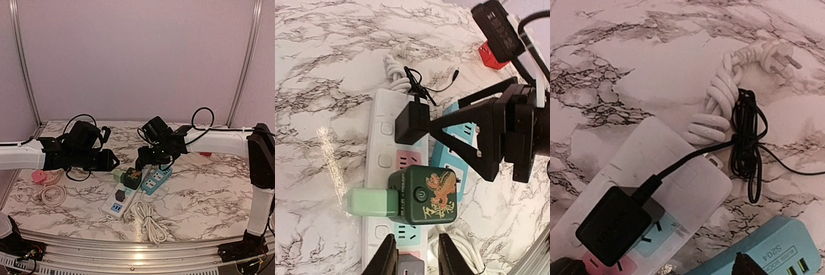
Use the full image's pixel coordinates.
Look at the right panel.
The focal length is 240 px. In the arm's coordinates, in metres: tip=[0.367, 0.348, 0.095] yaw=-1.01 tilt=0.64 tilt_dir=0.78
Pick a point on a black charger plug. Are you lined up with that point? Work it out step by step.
Black charger plug: at (613, 227)
Going straight down, the gripper lands at: (670, 245)
Gap right in the picture ≈ -0.022 m
Gap up in the picture ≈ 0.020 m
Picture right, in the arm's axes = (cos(yaw), sin(yaw)) = (cos(-1.01), sin(-1.01)) = (0.532, -0.847)
Picture up, in the arm's axes = (-sin(yaw), cos(yaw)) = (0.847, 0.532)
Move = gap right * picture right + gap up * picture up = -0.022 * (0.532, -0.847) + 0.020 * (0.847, 0.532) = (0.005, 0.029) m
Goal = tip + move = (0.367, 0.348) + (0.005, 0.029) = (0.372, 0.377) m
Distance to move = sqrt(0.005^2 + 0.029^2) = 0.029 m
Lined up (within 0.02 m)? 0.029 >= 0.02, so no
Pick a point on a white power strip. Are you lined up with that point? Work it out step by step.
White power strip: at (648, 147)
Going straight down, the gripper lands at: (670, 245)
Gap right in the picture ≈ -0.013 m
Gap up in the picture ≈ 0.066 m
Picture right, in the arm's axes = (cos(yaw), sin(yaw)) = (cos(-1.01), sin(-1.01)) = (0.532, -0.847)
Picture up, in the arm's axes = (-sin(yaw), cos(yaw)) = (0.847, 0.532)
Move = gap right * picture right + gap up * picture up = -0.013 * (0.532, -0.847) + 0.066 * (0.847, 0.532) = (0.049, 0.046) m
Goal = tip + move = (0.367, 0.348) + (0.049, 0.046) = (0.416, 0.394) m
Distance to move = sqrt(0.049^2 + 0.046^2) = 0.067 m
Lined up (within 0.02 m)? 0.067 >= 0.02, so no
